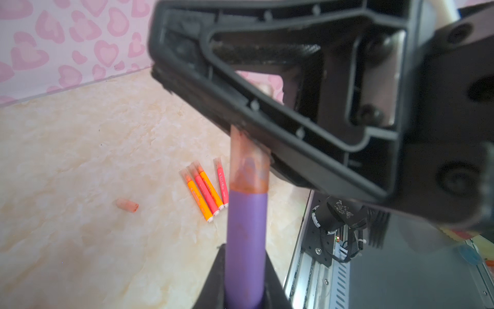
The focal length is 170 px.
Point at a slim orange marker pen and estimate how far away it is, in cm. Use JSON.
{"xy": [191, 168], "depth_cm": 43.4}
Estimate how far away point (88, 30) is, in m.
0.476
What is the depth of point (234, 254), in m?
0.064
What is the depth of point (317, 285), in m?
0.355
